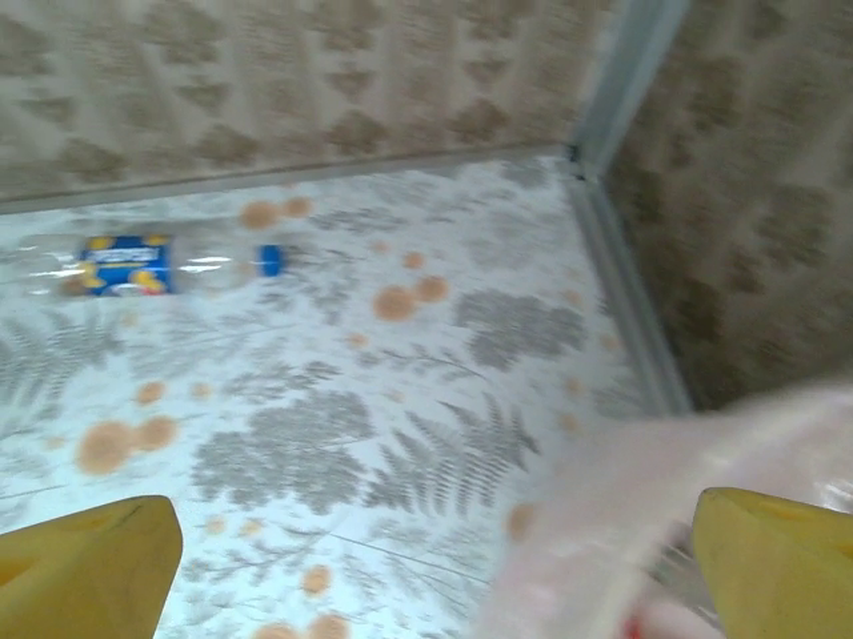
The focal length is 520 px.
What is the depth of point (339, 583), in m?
0.403
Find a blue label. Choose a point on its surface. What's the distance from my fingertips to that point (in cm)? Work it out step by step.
Where the fingertips would meet: at (436, 517), depth ≈ 9.3 cm
Blue label: at (123, 265), depth ≈ 45.5 cm
Ahead = object depth − fingertip depth = 45.5 − 9.3 = 36.2 cm
Right of the fingertips ≈ -27.2 cm
Down from the fingertips ≈ -8.3 cm
Straight-line distance = √(ahead² + right² + down²) = √(36.2² + (-27.2)² + (-8.3)²) = 46.0 cm
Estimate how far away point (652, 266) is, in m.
0.577
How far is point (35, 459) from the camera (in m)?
0.433
